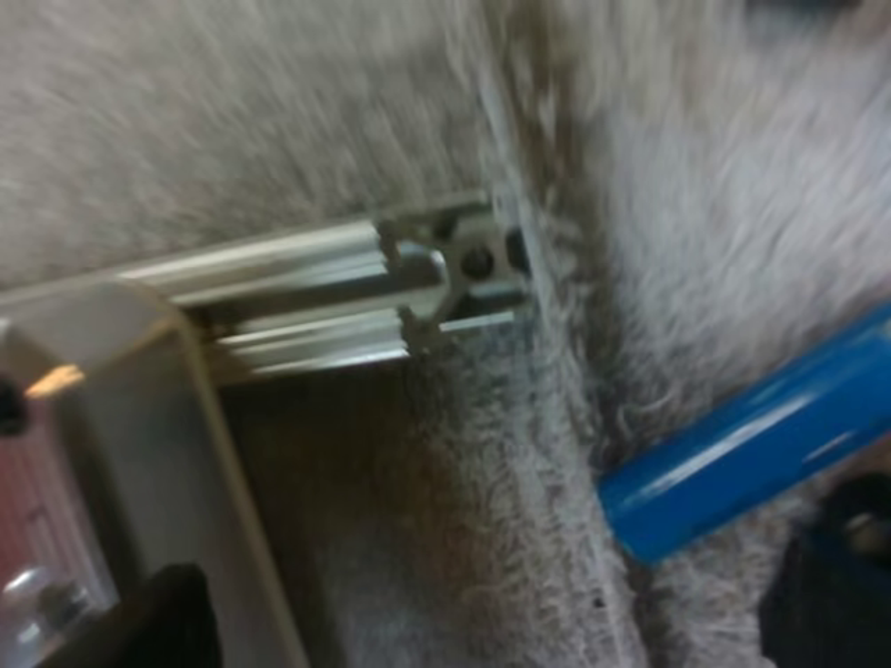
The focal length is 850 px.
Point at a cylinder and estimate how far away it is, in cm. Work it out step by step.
Location: (815, 411)
Edge pixels: (738, 396), (793, 485)
Size in pixels = √((793 - 738)² + (485 - 396)²) = 105 px
Physical size ≈ 1.7 cm
Depth = focal length × physical size / size in pixels = 850 × 1.7 / 105 = 13.8 cm
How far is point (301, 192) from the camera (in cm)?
16.3
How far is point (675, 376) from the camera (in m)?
0.15
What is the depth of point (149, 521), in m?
0.13
